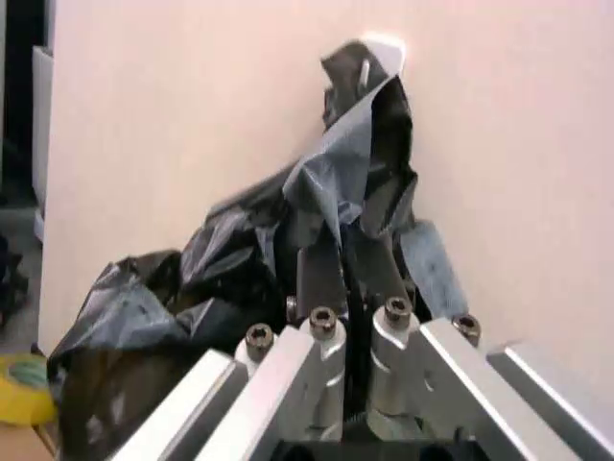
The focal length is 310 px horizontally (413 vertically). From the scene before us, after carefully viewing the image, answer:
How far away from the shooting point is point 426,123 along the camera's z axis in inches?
12.44

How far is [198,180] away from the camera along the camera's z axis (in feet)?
1.542

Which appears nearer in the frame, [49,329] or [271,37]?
[271,37]

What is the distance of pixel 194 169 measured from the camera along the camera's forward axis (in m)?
0.472

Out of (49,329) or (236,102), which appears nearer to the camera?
(236,102)

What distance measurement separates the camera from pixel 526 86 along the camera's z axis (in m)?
0.276

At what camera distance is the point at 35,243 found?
1.042 meters

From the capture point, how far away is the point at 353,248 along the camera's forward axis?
0.401 feet

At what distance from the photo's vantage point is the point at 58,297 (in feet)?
2.156

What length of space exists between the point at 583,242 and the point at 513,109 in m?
0.103

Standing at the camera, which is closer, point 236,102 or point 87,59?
point 236,102

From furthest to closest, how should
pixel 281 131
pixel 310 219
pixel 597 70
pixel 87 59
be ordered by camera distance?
pixel 87 59
pixel 281 131
pixel 597 70
pixel 310 219

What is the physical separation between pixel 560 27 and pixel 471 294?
0.188 meters

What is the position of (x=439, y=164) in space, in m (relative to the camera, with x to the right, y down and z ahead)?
(0.137, -0.051, 0.313)

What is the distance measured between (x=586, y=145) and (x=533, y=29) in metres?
0.087

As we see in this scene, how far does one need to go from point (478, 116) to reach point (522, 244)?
0.097 m

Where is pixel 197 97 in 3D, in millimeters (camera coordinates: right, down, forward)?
(-157, -150, 462)

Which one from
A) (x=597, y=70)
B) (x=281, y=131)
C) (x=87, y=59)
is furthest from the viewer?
(x=87, y=59)

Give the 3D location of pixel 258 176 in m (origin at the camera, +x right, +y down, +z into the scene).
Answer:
(-0.060, -0.057, 0.417)

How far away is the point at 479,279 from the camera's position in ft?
0.987

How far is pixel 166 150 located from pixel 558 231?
1.660 feet

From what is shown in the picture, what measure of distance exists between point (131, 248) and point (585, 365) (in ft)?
2.015

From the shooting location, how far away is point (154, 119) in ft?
1.655
